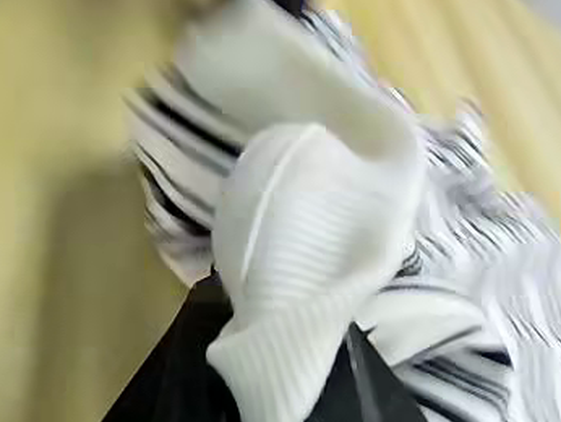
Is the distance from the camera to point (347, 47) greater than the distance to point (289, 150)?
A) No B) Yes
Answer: B) Yes
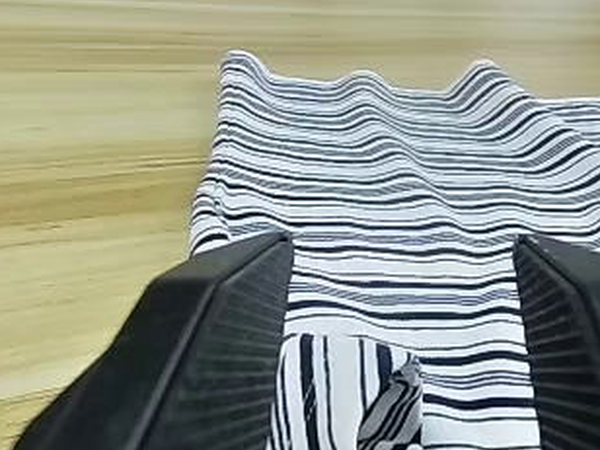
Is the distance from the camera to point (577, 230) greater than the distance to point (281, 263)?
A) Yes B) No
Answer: A) Yes
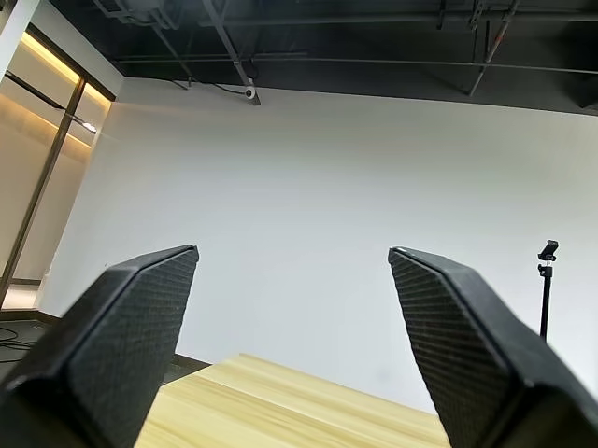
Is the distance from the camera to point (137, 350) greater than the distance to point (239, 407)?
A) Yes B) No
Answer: B) No
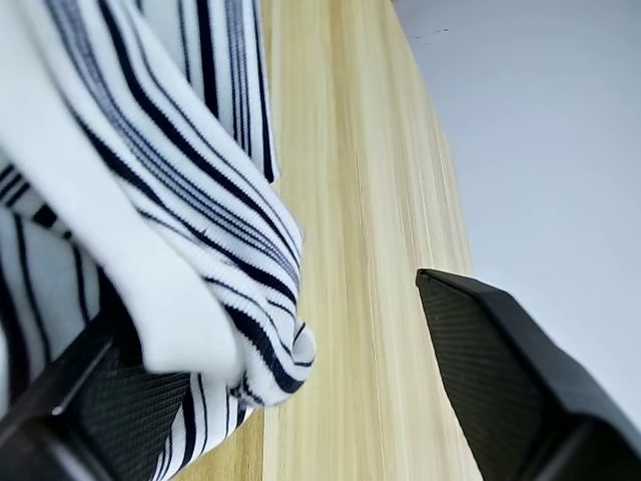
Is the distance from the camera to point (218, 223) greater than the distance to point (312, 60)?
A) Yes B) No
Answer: B) No
